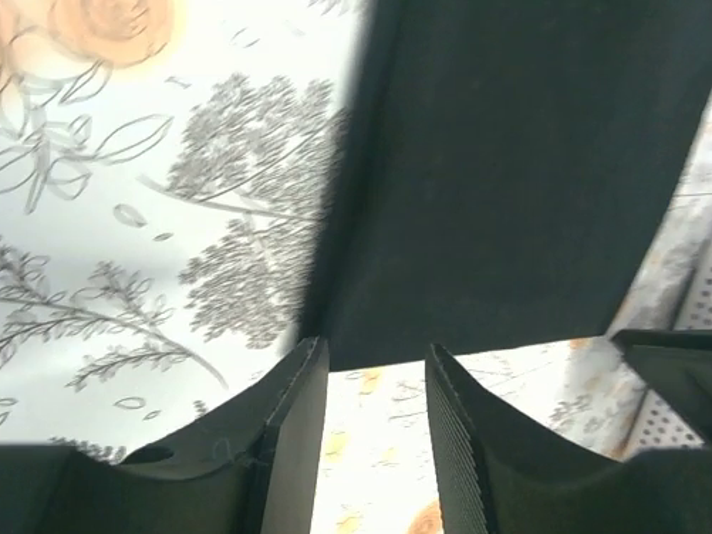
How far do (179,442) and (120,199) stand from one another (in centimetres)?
8.7

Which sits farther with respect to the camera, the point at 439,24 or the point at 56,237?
the point at 439,24

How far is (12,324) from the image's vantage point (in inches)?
5.56

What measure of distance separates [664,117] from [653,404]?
0.993 feet

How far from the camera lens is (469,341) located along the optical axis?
27.1cm

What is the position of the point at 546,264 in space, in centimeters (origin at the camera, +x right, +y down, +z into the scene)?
(9.9, -0.1, 28.6)

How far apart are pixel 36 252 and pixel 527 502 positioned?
0.442 ft

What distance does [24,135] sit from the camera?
0.423 ft

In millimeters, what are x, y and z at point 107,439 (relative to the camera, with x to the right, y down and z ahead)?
(-76, 53, 170)

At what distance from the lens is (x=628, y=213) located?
0.324m

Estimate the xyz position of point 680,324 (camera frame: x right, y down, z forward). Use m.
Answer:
(0.288, 0.051, 0.480)

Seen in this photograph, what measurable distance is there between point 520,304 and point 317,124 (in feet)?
0.526

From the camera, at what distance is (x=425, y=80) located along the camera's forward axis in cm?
19.4

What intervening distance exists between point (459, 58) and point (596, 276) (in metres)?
0.185

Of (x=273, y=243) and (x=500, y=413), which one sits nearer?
(x=500, y=413)

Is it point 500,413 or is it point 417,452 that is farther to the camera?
point 417,452

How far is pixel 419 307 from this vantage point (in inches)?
9.23

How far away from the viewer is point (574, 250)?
299 millimetres

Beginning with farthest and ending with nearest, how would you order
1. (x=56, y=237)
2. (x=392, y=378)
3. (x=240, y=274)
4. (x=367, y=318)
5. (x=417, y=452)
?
(x=417, y=452) > (x=392, y=378) > (x=367, y=318) > (x=240, y=274) > (x=56, y=237)

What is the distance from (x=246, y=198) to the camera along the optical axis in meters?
0.171

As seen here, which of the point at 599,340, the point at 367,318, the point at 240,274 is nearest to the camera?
the point at 240,274

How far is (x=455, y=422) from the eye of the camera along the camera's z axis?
9.0 cm

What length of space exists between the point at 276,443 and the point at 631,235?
31.7 centimetres
